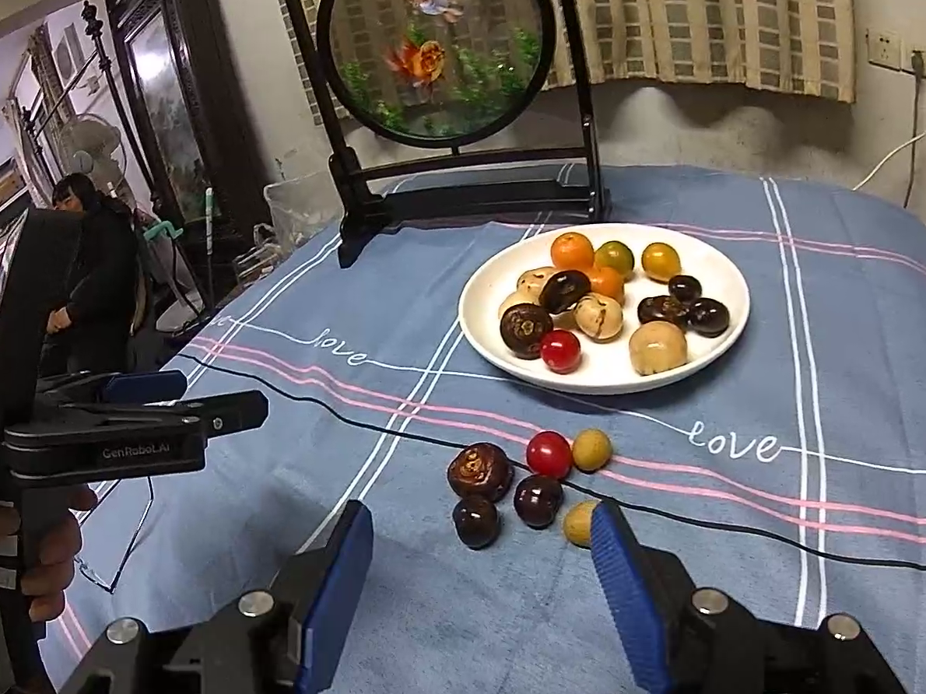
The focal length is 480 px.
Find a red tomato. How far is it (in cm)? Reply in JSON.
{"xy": [549, 454], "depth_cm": 30.1}
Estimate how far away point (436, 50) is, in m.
0.457
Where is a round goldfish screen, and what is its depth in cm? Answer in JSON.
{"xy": [436, 36], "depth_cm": 44.4}
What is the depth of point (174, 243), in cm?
159.6
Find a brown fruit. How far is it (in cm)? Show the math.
Location: (481, 470)
Endpoints: (450, 464), (511, 477)
Span in pixels = √((511 − 450)² + (477 − 464)²) = 62 px
Actual span ≈ 4.1 cm
Distance from the camera = focal length × actual span / span in pixels = 480 × 4.1 / 62 = 31.7 cm
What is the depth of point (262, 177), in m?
1.528
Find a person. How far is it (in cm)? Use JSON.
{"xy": [94, 254], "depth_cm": 132.2}
